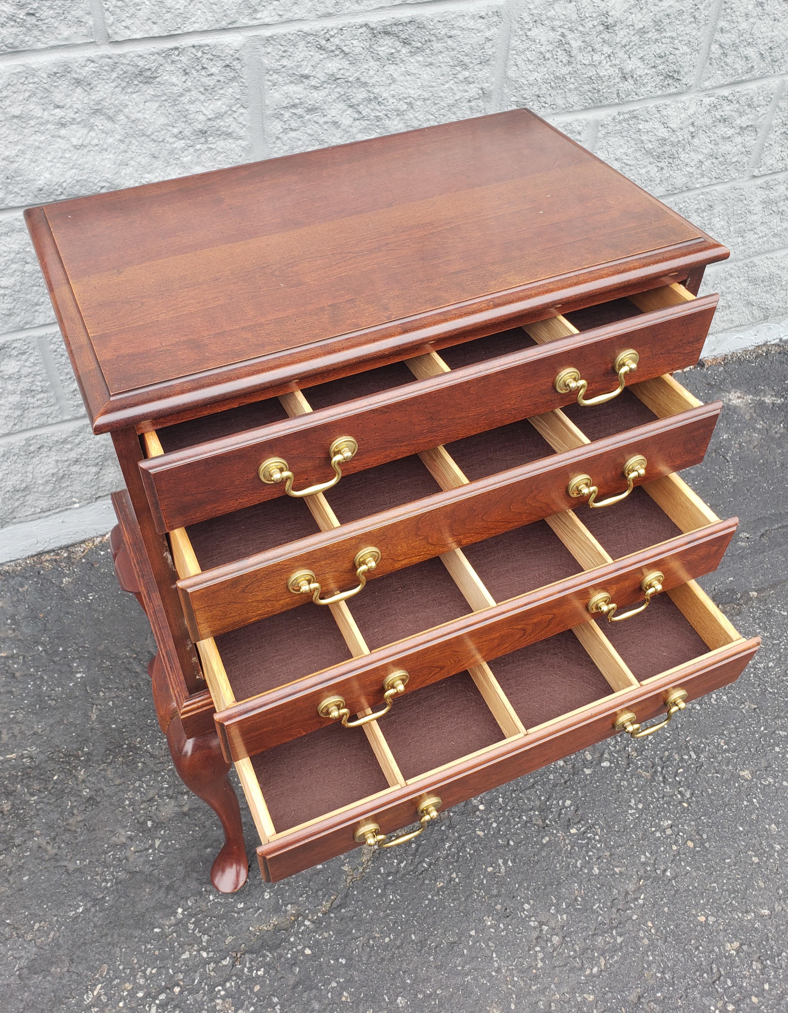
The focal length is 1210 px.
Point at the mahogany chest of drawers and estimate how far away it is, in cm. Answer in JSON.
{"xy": [398, 469], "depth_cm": 150.7}
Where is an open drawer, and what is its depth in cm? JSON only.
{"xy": [489, 689], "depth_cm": 147.0}
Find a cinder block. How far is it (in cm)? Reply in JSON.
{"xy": [376, 77], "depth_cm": 177.9}
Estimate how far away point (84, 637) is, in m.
2.009
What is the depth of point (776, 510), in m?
2.240
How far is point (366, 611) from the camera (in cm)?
147.5
